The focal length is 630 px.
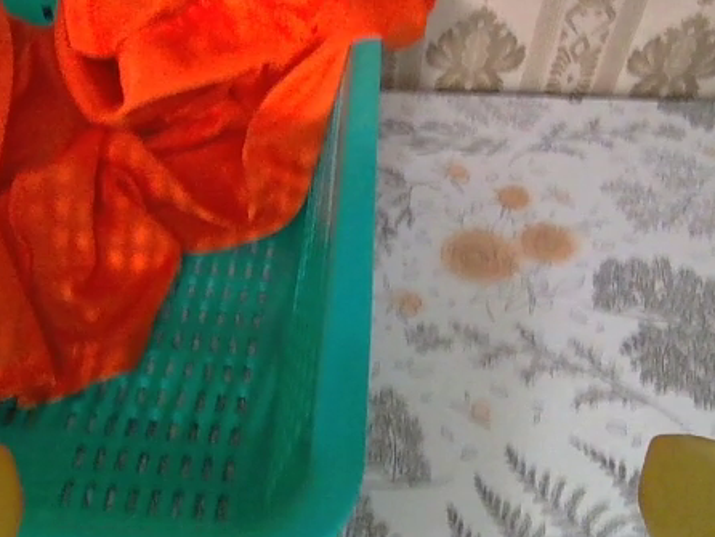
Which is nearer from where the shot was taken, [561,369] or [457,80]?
[561,369]

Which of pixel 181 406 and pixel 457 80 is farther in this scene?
pixel 457 80

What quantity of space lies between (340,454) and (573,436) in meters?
0.16

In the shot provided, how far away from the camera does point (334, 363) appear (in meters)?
0.17

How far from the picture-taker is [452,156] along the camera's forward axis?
15.72 inches

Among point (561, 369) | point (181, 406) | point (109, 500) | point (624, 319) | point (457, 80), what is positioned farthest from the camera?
point (457, 80)

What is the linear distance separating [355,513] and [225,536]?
0.392 feet

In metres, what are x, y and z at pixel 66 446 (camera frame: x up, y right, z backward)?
(-0.075, -0.122, -0.256)

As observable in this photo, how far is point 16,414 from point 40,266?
69 millimetres

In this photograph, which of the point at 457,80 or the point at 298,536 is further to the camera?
the point at 457,80

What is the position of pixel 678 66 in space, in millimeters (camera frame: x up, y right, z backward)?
(142, 225, -444)

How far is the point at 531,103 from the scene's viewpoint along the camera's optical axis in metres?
0.44

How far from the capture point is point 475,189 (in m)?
0.38

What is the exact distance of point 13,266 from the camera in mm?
281

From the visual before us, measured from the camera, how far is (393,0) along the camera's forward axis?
30.1 cm

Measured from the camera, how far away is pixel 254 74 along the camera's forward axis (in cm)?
32.1

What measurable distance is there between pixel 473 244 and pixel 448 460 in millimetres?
128

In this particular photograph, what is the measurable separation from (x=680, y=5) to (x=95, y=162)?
1.239ft

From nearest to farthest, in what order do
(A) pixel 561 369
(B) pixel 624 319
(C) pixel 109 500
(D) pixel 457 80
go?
(C) pixel 109 500 < (A) pixel 561 369 < (B) pixel 624 319 < (D) pixel 457 80

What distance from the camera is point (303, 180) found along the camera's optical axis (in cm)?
32.1

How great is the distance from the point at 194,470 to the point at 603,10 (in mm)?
376

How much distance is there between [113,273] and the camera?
0.30m

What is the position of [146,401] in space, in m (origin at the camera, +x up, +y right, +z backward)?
(-0.059, -0.093, -0.272)
